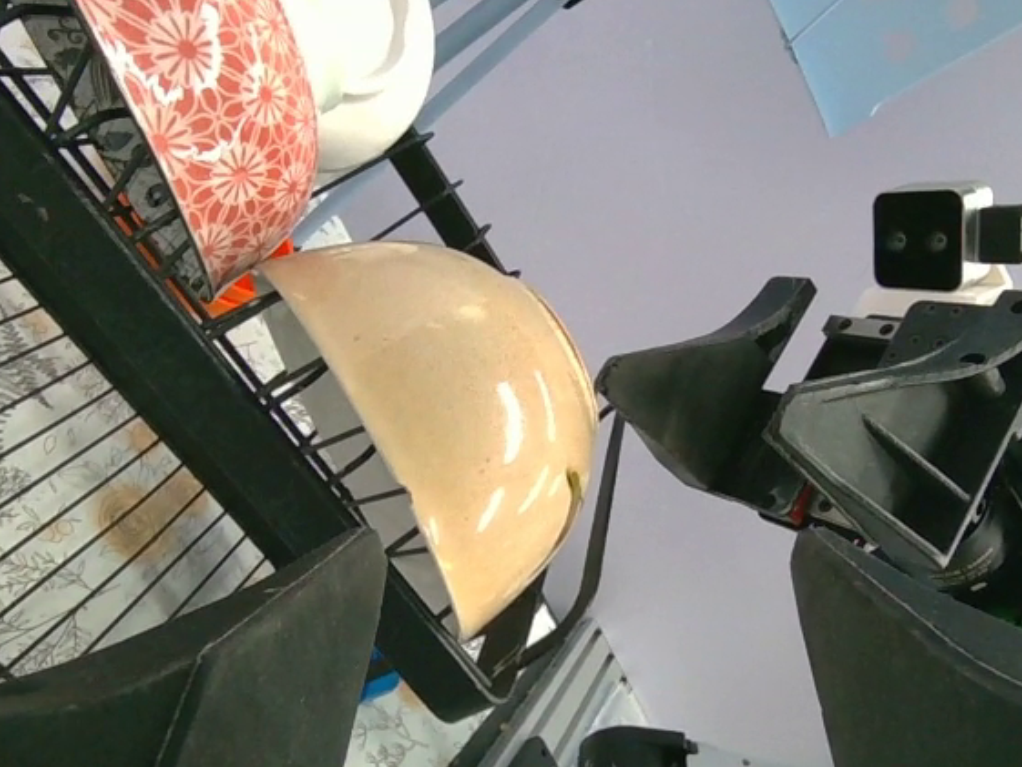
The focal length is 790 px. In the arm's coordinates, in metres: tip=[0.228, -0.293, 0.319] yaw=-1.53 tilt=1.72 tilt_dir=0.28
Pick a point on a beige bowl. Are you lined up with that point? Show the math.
Beige bowl: at (456, 421)
Spot straight below the gripper: left of the picture
Error right in the picture ~ -0.015 m (as if seen from straight overhead; perspective puts the point's pixel right of the landing spot)
Error up in the picture ~ 0.044 m
Picture right, in the arm's axes = (cos(yaw), sin(yaw)) = (cos(-1.53), sin(-1.53)) = (0.041, -0.999)
Picture up, in the arm's axes = (-sin(yaw), cos(yaw)) = (0.999, 0.041)
Move = error right * picture right + error up * picture up = -0.015 * (0.041, -0.999) + 0.044 * (0.999, 0.041) = (0.043, 0.017) m
Target = tip + move = (0.228, -0.293) + (0.043, 0.017) = (0.271, -0.276) m
Distance to move = sqrt(0.043**2 + 0.017**2) = 0.046 m
Lined up (within 0.02 m)? 0.046 >= 0.02, so no
